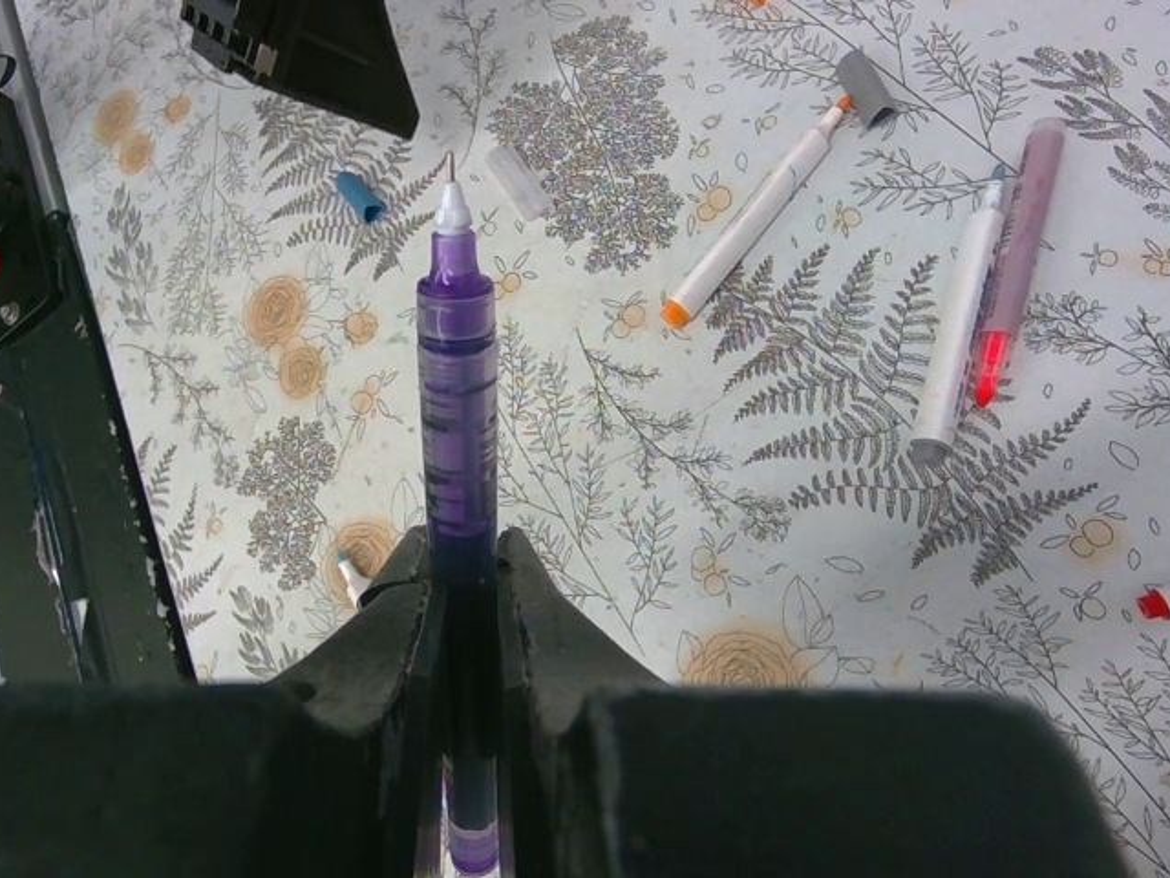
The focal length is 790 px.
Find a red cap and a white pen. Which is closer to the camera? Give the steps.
Red cap: at (1150, 604), depth ≈ 24.1 cm
White pen: at (984, 229), depth ≈ 27.6 cm
Depths: 24.1 < 27.6
Closer: red cap
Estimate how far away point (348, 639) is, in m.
0.09
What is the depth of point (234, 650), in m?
0.38
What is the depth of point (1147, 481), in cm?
25.0
